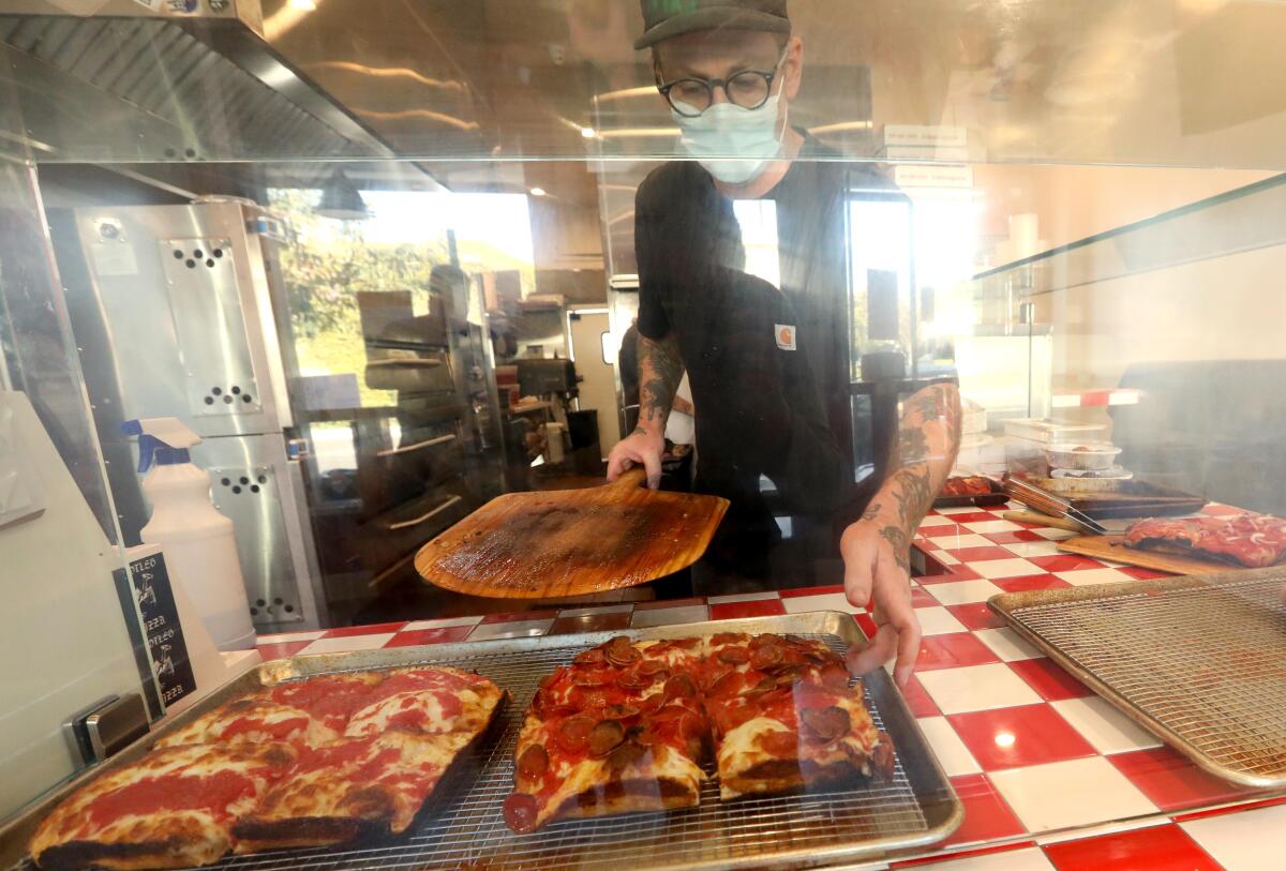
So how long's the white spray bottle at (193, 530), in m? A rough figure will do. Around 0.28 m, longest side.
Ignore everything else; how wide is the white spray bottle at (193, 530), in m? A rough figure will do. It measures about 0.09 m.
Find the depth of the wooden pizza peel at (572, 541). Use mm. Maybe 714 mm.
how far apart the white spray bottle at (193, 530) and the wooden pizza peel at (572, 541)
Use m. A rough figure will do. Looks like 0.42 m.
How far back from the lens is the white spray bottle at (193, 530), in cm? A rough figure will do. The camera is 66 cm from the white spray bottle at (193, 530).
